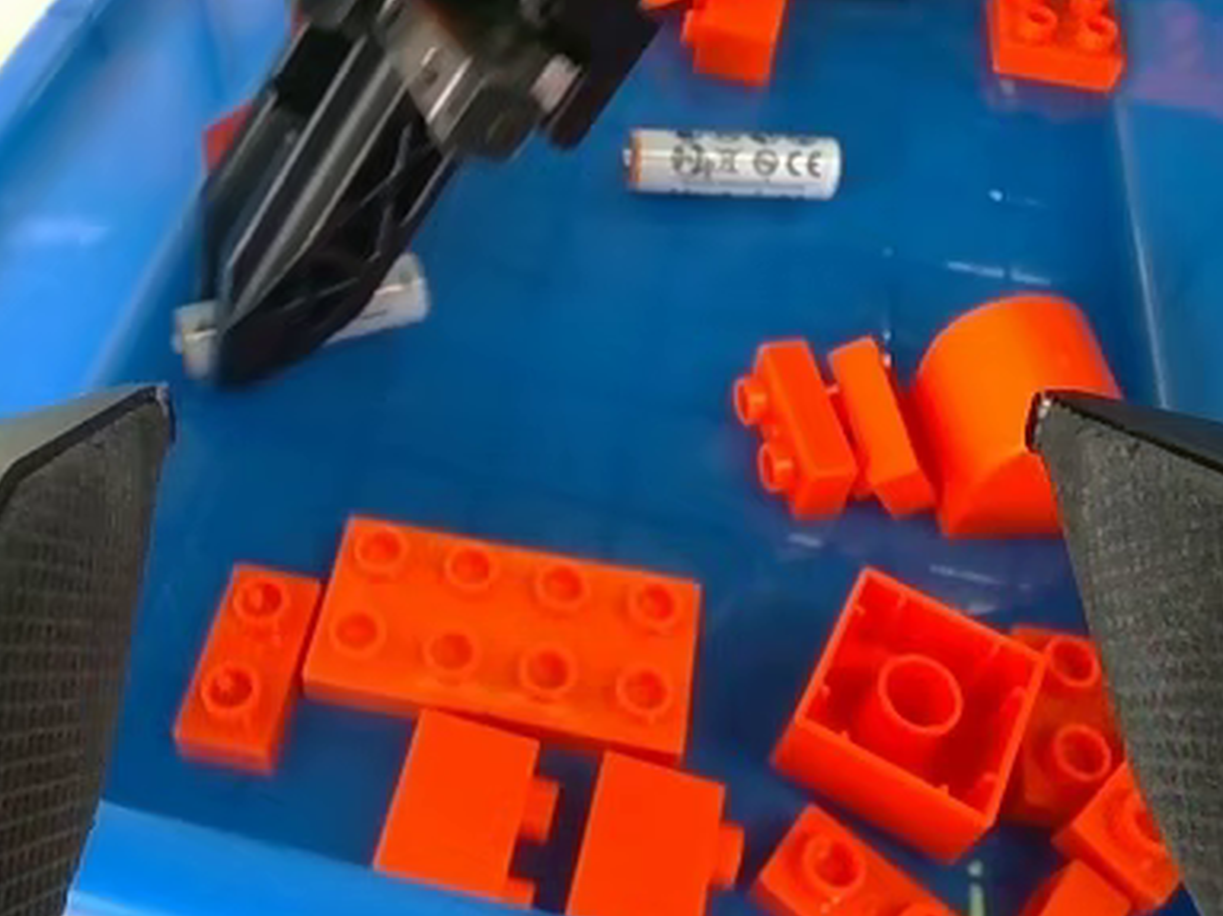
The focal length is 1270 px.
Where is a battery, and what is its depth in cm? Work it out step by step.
Pixel: (662, 161)
Edges: (623, 159), (837, 169)
Size in the image = sqrt((837 - 623)**2 + (169 - 159)**2) = 214 px
Real size ~ 4.6 cm
Depth = focal length * real size / size in the image = 1270 * 4.6 / 214 = 27.3 cm
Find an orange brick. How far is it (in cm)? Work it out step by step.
Pixel: (547, 646)
Edges: (325, 605), (692, 675)
Size in the image = sqrt((692 - 325)**2 + (675 - 605)**2) = 374 px
Real size ~ 5.9 cm
Depth = focal length * real size / size in the image = 1270 * 5.9 / 374 = 20.0 cm
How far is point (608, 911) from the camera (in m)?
0.17
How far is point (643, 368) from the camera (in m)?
0.24
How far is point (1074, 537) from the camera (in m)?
0.10
